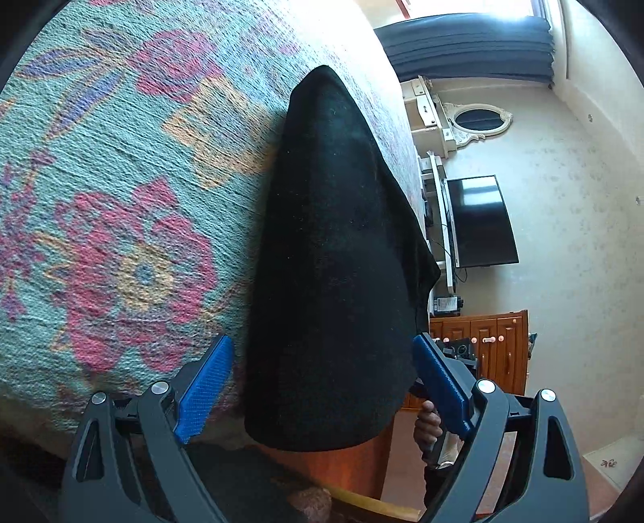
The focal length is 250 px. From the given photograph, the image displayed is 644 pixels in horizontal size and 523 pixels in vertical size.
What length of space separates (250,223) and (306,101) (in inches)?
3.31

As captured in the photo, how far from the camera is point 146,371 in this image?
0.060 meters

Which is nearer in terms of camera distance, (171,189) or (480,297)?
(171,189)

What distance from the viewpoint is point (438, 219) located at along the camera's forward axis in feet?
6.335

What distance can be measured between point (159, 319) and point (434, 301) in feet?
6.462

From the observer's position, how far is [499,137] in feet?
6.408

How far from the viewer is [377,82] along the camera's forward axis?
1.697 feet

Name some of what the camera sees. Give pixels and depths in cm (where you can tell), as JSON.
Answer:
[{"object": "bed", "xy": [121, 181], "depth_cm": 5.6}, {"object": "folded black pants", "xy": [334, 262]}]

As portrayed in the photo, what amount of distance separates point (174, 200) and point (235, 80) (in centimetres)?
8.1

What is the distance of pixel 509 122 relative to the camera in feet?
6.139

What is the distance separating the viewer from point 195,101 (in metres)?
0.079

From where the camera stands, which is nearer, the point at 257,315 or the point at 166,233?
the point at 166,233

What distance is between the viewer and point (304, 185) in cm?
11.2

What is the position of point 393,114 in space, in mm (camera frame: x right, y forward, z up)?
(213, 625, 471)

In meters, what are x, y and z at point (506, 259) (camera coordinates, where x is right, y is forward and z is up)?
(1.355, 1.476, 0.078)

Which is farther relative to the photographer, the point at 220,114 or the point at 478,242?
the point at 478,242

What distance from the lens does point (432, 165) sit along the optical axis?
1.950m

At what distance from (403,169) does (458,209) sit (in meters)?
1.582
